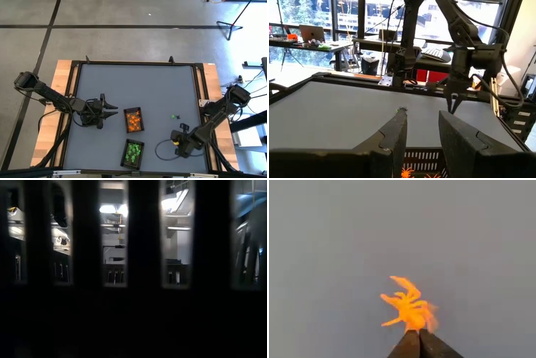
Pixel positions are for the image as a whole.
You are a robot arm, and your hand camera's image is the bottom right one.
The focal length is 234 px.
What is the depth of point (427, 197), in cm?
12.3
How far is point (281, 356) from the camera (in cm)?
13.2
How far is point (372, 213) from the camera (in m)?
0.125
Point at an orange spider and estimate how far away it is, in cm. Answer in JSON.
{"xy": [409, 305], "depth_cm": 12.7}
